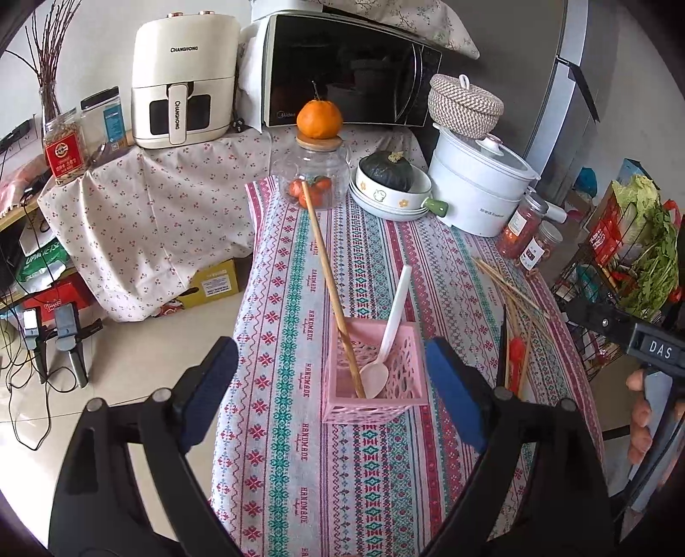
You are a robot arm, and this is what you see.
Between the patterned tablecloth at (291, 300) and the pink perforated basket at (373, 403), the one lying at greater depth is the patterned tablecloth.
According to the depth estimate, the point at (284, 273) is 36.8 centimetres from the camera.
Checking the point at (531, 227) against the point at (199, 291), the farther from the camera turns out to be the point at (199, 291).
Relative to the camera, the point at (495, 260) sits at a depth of 46.7 centimetres.
